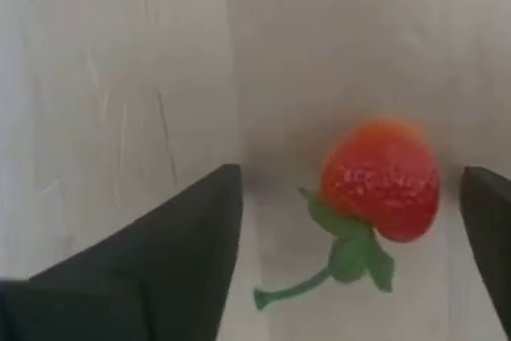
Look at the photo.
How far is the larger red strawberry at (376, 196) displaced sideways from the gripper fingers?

Right 0.3 centimetres

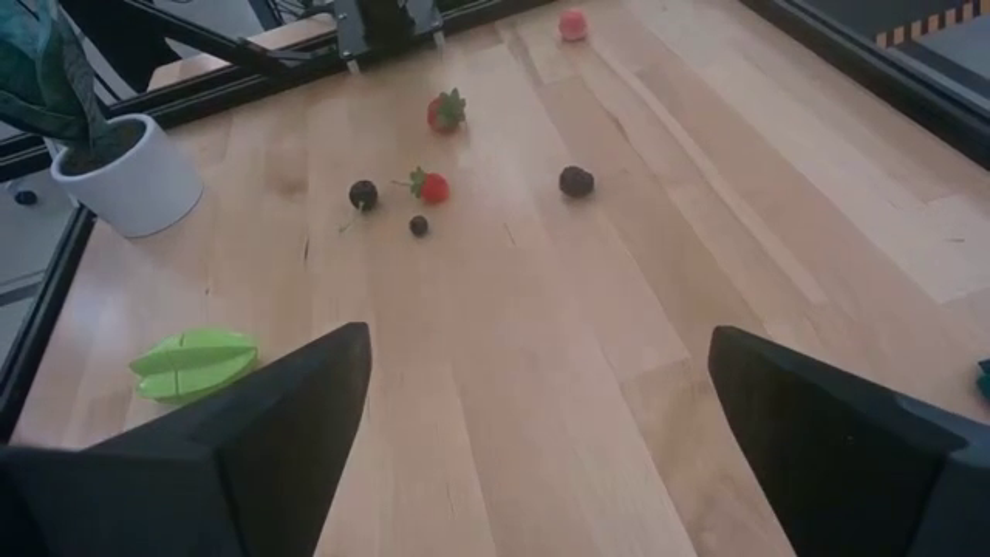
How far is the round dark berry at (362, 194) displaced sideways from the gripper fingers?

Left 12.5 centimetres

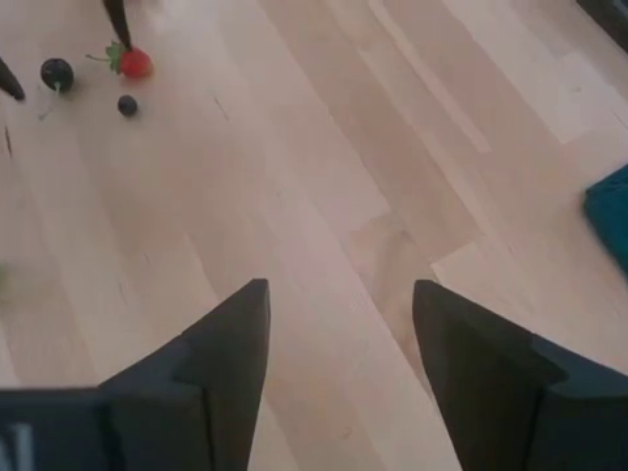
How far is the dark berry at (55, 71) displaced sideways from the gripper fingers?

Left 21.3 centimetres

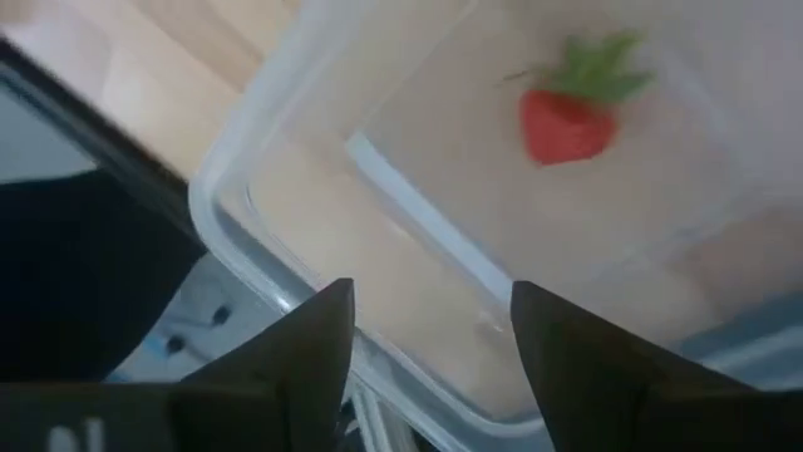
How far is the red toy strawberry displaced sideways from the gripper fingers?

Right 5.2 centimetres

